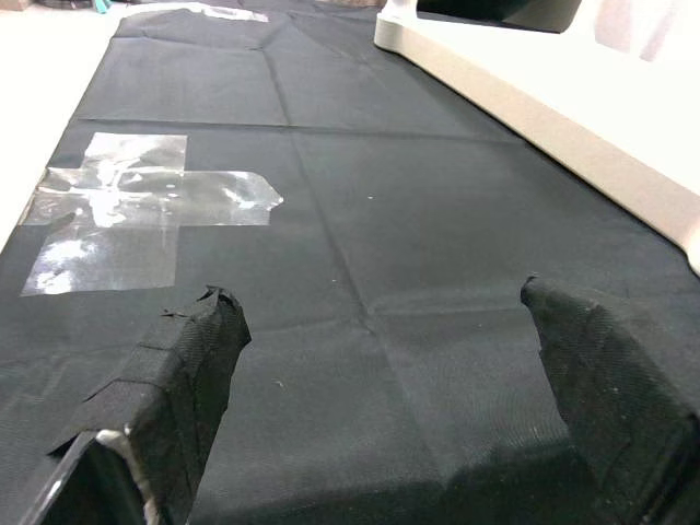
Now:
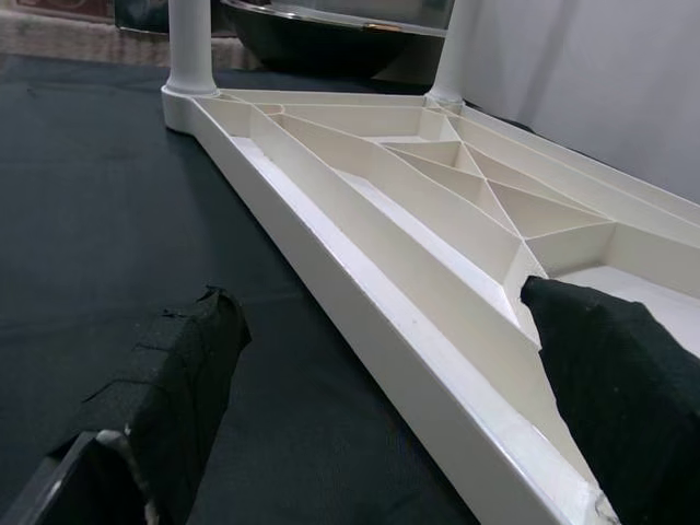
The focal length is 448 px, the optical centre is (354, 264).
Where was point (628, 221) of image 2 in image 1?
out of view
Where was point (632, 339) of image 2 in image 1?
on the gripper
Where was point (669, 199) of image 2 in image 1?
out of view
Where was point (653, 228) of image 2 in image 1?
out of view
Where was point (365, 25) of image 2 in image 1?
out of view
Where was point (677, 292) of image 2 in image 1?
out of view
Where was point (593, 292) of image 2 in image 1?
on the gripper
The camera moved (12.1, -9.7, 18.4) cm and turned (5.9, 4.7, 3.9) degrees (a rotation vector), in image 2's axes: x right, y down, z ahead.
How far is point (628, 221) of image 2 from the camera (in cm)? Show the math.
In image 1: out of view, so can't triangulate
Depth by eye ~ 34.8 cm
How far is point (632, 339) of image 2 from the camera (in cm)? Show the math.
In image 1: it moves with the camera, so can't triangulate
Depth by eye ~ 7.0 cm
